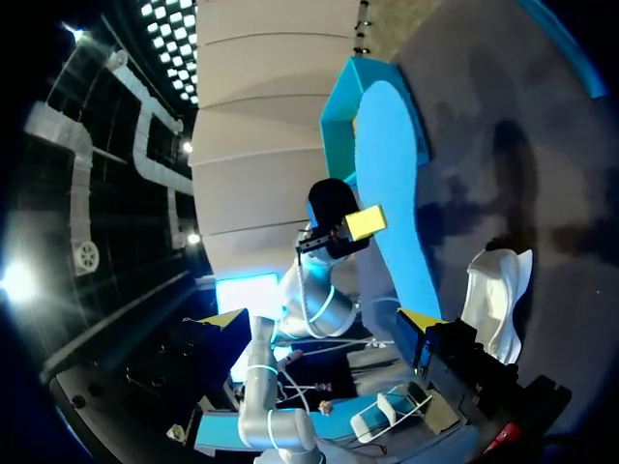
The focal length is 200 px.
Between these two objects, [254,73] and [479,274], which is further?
[254,73]

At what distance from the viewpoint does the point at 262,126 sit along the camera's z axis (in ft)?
5.535

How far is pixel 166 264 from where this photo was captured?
4031mm

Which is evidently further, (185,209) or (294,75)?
(185,209)

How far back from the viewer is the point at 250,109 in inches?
66.73

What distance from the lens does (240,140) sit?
162.0 centimetres

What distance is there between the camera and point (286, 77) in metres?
1.657

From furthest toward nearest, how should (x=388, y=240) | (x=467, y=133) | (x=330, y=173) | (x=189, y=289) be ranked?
1. (x=189, y=289)
2. (x=330, y=173)
3. (x=467, y=133)
4. (x=388, y=240)

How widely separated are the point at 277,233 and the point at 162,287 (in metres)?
4.108

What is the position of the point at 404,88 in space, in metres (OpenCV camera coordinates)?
(0.204, -0.376, 0.381)

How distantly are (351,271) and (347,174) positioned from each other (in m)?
1.707

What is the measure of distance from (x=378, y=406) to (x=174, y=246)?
562.7 cm

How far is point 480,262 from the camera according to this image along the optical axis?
213 millimetres

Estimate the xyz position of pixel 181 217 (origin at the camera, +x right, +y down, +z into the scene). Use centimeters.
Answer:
(-399.7, -58.4, 470.3)

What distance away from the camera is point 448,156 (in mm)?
340

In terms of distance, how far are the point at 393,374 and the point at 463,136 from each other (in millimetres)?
1474

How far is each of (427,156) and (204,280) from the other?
6111mm

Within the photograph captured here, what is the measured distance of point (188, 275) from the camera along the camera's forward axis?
4826 millimetres

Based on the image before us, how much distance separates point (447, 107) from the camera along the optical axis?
0.972 feet

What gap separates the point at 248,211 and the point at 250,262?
1.716ft

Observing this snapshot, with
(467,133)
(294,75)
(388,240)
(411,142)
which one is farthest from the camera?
(294,75)

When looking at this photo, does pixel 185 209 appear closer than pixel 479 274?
No

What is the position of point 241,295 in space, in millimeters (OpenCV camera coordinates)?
(-781, 547, 1772)
